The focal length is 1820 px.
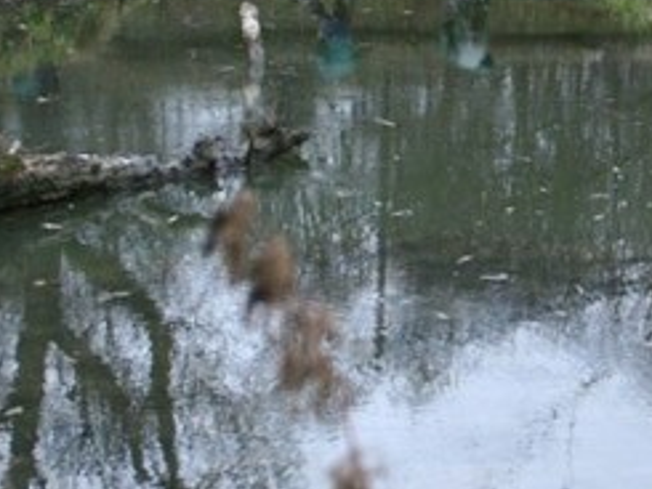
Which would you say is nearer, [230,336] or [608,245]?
[230,336]

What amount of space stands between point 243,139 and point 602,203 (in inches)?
89.0

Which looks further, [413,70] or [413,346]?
[413,70]

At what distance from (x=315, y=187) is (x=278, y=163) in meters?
0.64

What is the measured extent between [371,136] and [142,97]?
2.34 m

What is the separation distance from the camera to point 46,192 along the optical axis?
962cm

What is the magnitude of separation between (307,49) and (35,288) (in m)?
8.23

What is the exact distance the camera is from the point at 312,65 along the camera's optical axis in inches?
601

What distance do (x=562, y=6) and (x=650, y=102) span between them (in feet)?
21.4

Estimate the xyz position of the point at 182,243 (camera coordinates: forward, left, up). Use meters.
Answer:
(9.10, 0.70, 0.01)

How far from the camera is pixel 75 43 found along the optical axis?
54.8 ft

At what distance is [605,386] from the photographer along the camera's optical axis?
670 cm

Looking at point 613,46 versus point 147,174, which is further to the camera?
point 613,46

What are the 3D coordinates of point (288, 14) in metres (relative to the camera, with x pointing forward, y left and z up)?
(19.11, 0.38, 2.40)

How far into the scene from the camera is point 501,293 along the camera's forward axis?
8197mm

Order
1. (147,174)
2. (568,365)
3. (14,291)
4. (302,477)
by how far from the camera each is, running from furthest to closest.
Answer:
(147,174)
(14,291)
(568,365)
(302,477)

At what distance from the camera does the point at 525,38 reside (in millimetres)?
16996

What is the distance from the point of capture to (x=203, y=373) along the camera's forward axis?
706cm

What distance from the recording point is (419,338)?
7457mm

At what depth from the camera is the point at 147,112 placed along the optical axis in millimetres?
12927

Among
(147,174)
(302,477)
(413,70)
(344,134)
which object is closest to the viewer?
(302,477)

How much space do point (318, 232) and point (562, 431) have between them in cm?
342

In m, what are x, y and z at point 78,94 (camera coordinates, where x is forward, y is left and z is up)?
(13.67, 1.81, 1.11)
